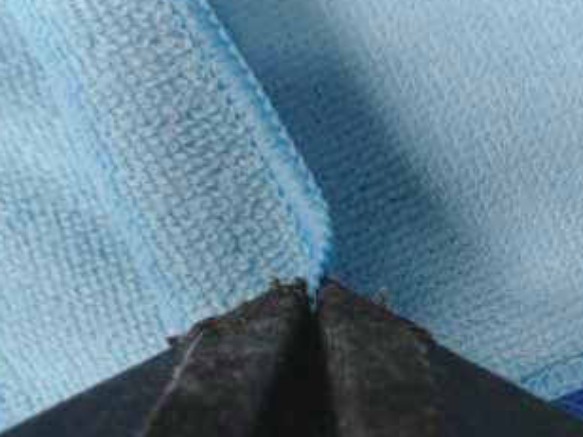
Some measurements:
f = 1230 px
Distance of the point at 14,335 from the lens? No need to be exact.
18 cm
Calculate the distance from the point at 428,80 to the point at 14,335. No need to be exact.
7 cm
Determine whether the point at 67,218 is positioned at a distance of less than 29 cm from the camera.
yep
